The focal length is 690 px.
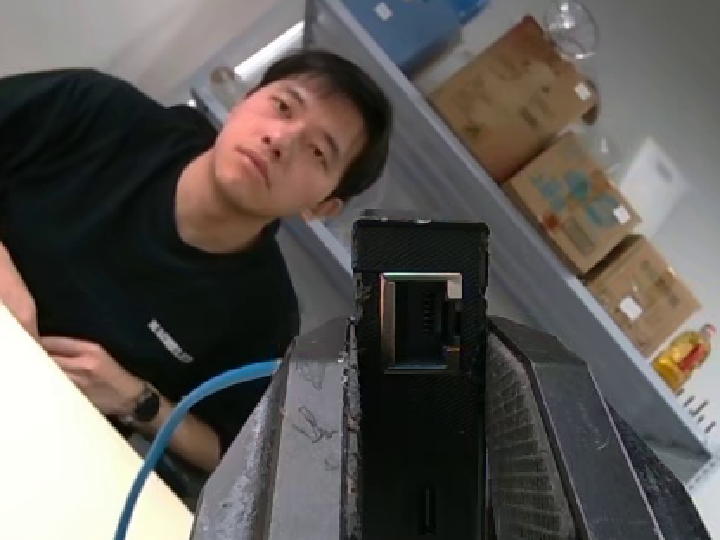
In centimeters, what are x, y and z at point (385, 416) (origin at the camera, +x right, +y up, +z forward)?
(0.4, -2.1, 10.0)

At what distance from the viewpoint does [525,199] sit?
1411 millimetres

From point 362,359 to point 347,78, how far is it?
776 mm

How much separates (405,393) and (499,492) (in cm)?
1.9

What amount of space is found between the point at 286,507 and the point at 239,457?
0.42 inches

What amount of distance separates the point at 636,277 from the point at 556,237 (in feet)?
0.648

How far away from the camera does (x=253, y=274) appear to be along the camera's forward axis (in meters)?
0.907

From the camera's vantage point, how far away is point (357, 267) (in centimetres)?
10.4

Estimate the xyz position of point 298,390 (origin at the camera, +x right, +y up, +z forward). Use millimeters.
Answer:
(-7, -13, 76)

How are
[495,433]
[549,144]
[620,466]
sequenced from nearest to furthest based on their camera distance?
1. [620,466]
2. [495,433]
3. [549,144]

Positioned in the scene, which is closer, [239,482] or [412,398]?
[239,482]

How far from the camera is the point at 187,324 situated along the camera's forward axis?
874 mm

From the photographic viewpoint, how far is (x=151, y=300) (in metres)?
0.863

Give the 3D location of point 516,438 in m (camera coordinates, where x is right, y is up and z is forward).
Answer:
(0.018, -0.020, 0.080)

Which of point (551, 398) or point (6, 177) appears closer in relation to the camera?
point (551, 398)

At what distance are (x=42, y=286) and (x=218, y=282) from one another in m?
0.213

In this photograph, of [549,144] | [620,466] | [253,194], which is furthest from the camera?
[549,144]

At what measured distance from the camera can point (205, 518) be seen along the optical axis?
2.53 inches

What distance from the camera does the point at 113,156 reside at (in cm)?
86.2

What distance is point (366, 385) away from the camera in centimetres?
10.0

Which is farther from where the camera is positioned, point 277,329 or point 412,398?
point 277,329

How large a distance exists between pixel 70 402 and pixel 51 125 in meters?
0.380

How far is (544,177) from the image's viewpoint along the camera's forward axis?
1419 millimetres
